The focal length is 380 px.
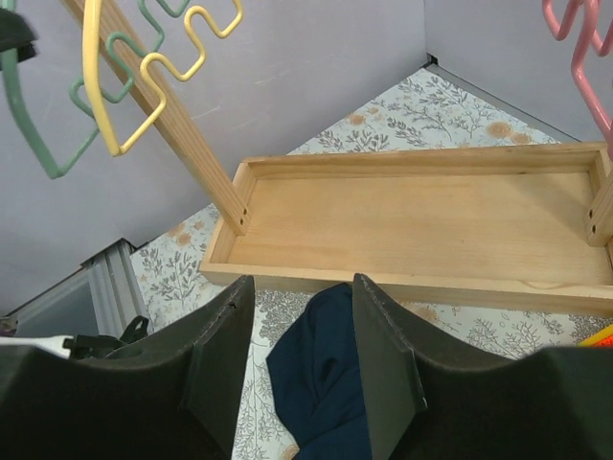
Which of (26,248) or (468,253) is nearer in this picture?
(468,253)

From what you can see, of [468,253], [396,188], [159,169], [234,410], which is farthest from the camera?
[159,169]

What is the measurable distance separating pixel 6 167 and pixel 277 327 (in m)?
0.47

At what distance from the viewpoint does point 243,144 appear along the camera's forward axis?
0.73 meters

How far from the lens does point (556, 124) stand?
618 millimetres

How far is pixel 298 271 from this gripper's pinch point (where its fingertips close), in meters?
0.38

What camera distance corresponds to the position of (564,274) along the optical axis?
0.47 meters

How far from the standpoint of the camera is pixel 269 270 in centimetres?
54.3

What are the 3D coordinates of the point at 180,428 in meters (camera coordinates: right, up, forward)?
(-0.022, -0.034, 0.066)

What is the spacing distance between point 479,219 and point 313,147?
0.34 metres

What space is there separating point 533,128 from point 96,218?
0.78 meters

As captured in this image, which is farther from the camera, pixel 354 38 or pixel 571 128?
pixel 354 38

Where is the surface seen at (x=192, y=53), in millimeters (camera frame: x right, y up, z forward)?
(-177, 279, 577)

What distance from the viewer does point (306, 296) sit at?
560 millimetres

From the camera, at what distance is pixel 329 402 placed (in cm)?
43.5

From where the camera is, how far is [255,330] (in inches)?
21.82

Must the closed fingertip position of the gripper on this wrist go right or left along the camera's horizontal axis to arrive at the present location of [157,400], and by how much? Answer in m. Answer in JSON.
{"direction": "left", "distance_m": 0.021}

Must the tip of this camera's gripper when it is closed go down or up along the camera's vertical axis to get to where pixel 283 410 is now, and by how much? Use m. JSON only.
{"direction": "down", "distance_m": 0.200}

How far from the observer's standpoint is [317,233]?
0.61m

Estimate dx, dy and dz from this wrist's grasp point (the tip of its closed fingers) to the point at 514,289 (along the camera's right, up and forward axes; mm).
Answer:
(242, -45, 283)

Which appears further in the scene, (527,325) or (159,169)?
(159,169)

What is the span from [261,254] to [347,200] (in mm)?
169

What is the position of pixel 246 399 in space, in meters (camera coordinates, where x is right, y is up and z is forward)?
(-0.080, -0.220, 0.501)

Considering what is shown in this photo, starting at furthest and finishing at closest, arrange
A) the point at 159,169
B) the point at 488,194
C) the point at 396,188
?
1. the point at 159,169
2. the point at 396,188
3. the point at 488,194

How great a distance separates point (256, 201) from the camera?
0.69 m

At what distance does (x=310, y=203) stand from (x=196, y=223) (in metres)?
0.23

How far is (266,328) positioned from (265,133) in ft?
1.26
